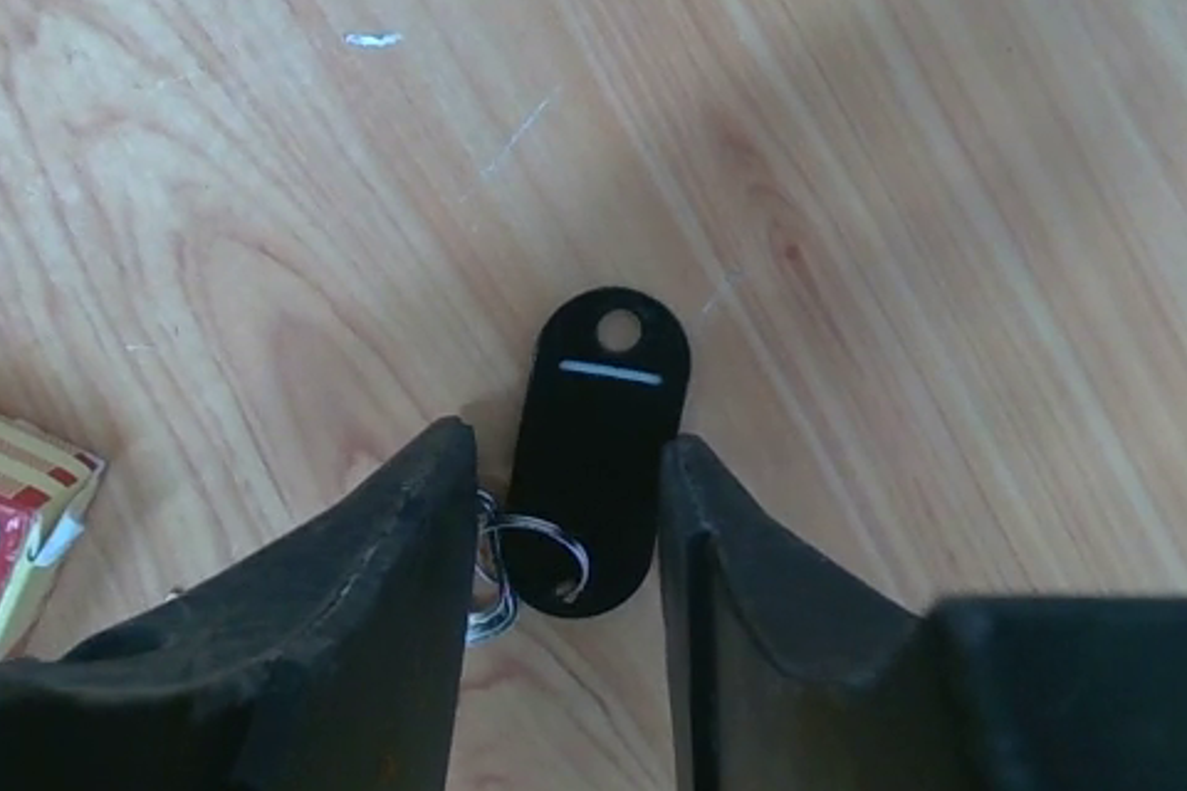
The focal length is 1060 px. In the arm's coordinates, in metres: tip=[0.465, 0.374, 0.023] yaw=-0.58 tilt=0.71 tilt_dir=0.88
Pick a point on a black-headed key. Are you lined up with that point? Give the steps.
Black-headed key: at (602, 441)
Spot straight below the gripper: (564, 442)
Gap right in the picture: about 0.006 m
Gap up in the picture: about 0.000 m
Picture right, in the arm's axes = (cos(yaw), sin(yaw)) = (cos(-0.58), sin(-0.58)) = (0.836, -0.548)
Picture up, in the arm's axes = (-sin(yaw), cos(yaw)) = (0.548, 0.836)
Move = gap right * picture right + gap up * picture up = 0.006 * (0.836, -0.548) + 0.000 * (0.548, 0.836) = (0.005, -0.003) m
Goal = tip + move = (0.465, 0.374) + (0.005, -0.003) = (0.470, 0.371) m
Length of the move = sqrt(0.005^2 + (-0.003)^2) = 0.006 m
Lined up (within 0.02 m)? 0.006 < 0.02, so yes
